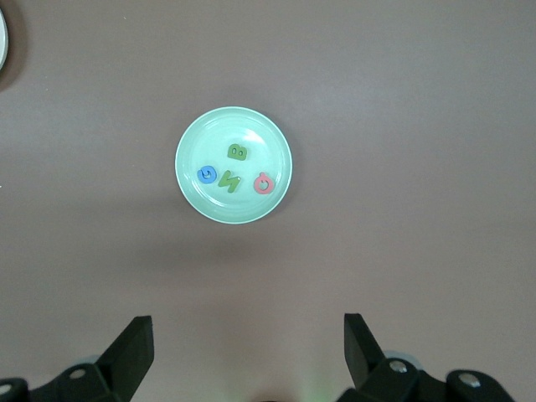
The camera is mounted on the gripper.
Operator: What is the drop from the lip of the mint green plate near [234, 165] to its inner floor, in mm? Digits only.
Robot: 21
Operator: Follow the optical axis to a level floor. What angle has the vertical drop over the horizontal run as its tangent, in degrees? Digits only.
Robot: 80
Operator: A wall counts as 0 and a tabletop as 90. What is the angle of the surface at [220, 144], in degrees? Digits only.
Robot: 89
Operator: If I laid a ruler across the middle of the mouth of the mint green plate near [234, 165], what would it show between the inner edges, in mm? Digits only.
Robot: 186
